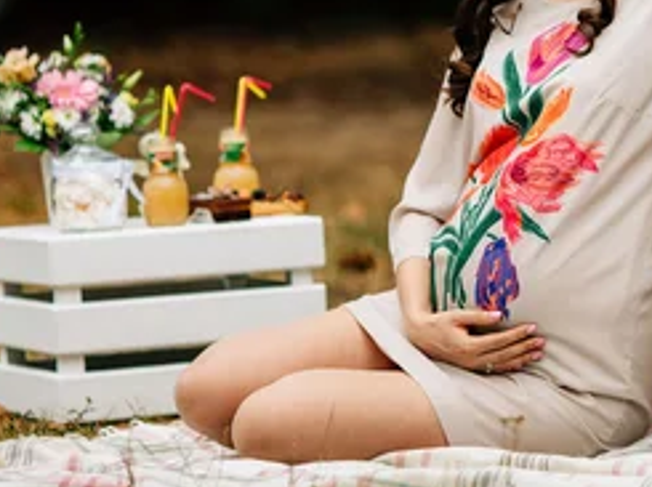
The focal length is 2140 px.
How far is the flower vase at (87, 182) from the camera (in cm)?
525.4
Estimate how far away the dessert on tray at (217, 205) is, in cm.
538.3
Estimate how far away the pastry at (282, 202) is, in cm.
544.5
